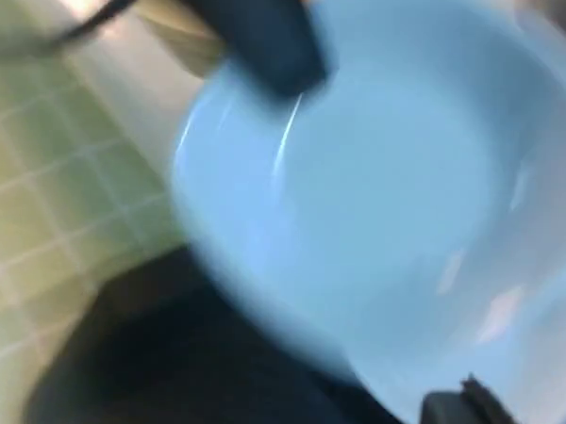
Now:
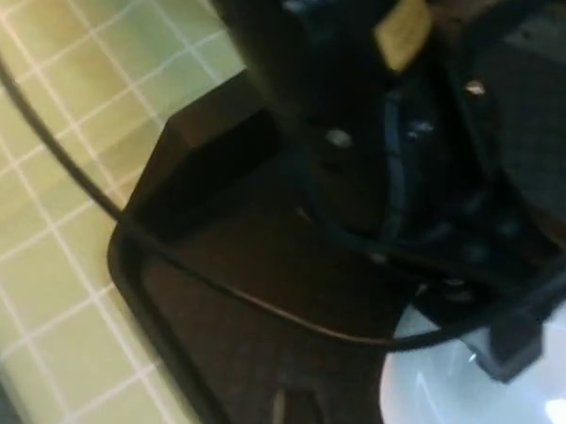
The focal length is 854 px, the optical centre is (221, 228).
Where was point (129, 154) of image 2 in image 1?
[52, 307]
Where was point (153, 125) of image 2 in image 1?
[81, 281]
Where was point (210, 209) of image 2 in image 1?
[129, 375]
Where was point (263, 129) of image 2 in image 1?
[192, 304]
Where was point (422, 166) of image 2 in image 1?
moved
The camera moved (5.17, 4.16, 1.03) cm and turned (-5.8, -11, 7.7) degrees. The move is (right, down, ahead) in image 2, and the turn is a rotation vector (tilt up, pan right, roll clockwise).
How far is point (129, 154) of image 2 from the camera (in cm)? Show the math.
Match in image 1: (52, 307)
Lens distortion: small
Without the rotation = (52, 307) rotated by (5.8, 11, -7.7) degrees = (224, 230)
Shift in x = 224 - 129 = 95 px
Pixels from centre = 224 - 221 = 3 px
Depth = (focal length * move right - pixels from centre * move ahead) / shift = (854 * 5.17 - 3 * 1.03) / 95 = (4415.18 - 3.09) / 95 = 4412.09 / 95 = 46.4 cm
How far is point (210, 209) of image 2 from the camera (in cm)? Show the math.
Match in image 1: (129, 375)
Lens distortion: small
Without the rotation = (129, 375) rotated by (5.8, 11, -7.7) degrees = (308, 287)
Shift in x = 308 - 210 = 98 px
Pixels from centre = 308 - 221 = 87 px
Depth = (focal length * move right - pixels from centre * move ahead) / shift = (854 * 5.17 - 87 * 1.03) / 98 = (4415.18 - 89.61) / 98 = 4325.57 / 98 = 44.1 cm
